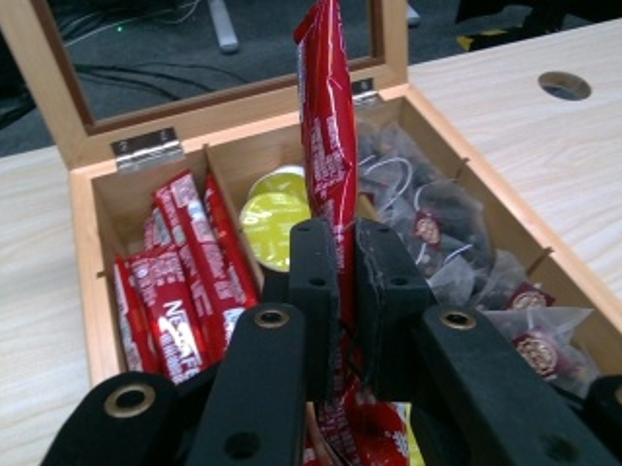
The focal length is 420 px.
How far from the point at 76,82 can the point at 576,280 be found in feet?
0.91

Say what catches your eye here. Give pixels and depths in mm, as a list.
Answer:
- glossy red sachet (327, 125): 105 mm

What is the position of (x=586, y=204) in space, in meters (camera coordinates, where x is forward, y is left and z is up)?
(0.329, -0.213, 0.022)

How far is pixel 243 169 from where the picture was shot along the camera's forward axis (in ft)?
0.91

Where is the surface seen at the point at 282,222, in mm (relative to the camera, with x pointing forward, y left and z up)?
(255, 17, 6)

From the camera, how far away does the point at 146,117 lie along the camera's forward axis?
0.818 feet

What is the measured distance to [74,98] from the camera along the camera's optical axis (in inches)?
9.03

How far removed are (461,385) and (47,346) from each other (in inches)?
10.64

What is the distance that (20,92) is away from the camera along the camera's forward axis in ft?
4.48

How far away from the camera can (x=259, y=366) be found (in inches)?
2.37

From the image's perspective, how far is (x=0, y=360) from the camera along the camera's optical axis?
24.7cm

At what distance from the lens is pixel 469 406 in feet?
0.18

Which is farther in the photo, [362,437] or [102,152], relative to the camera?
[102,152]

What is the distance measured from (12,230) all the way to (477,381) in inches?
13.68

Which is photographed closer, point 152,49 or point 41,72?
point 41,72

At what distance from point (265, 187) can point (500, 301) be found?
0.15m

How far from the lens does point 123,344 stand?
0.608ft

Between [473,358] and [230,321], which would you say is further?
[230,321]
